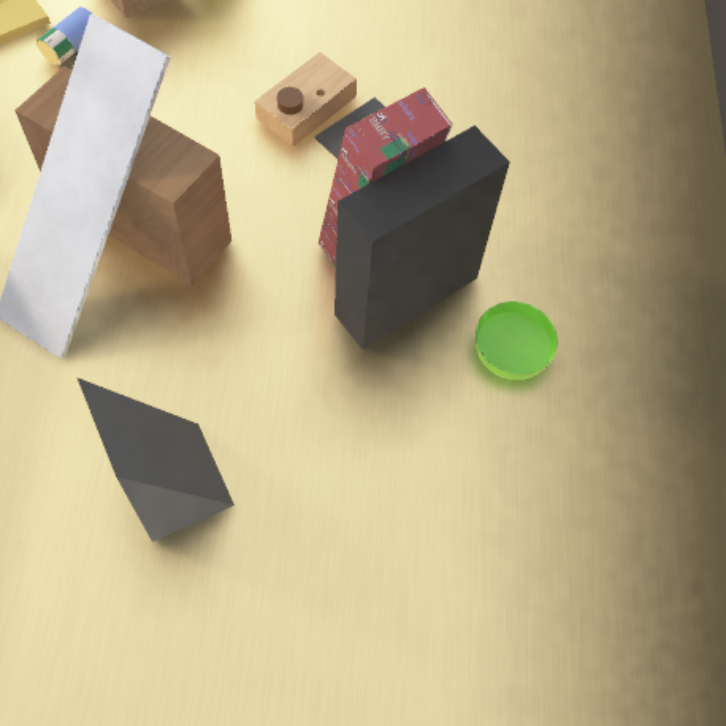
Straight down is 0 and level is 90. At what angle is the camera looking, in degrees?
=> 27 deg
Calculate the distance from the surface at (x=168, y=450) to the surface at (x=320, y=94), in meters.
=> 0.36 m
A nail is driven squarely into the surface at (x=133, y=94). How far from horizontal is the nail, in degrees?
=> 43 deg
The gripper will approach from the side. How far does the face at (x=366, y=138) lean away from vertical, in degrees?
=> 80 deg
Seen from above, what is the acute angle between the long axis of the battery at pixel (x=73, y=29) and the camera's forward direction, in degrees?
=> 31 deg
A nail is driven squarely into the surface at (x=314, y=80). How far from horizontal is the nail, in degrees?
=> 90 deg
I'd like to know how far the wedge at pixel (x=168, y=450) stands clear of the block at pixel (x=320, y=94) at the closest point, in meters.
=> 0.26 m
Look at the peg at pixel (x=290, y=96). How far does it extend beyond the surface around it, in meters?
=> 0.01 m
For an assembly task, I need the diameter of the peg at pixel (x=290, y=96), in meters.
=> 0.02 m
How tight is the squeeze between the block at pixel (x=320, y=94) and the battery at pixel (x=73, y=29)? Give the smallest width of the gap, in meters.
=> 0.16 m
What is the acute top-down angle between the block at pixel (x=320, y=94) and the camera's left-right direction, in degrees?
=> 48 deg
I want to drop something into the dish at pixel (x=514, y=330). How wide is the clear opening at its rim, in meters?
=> 0.06 m
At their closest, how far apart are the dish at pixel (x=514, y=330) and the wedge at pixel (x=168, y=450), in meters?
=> 0.21 m
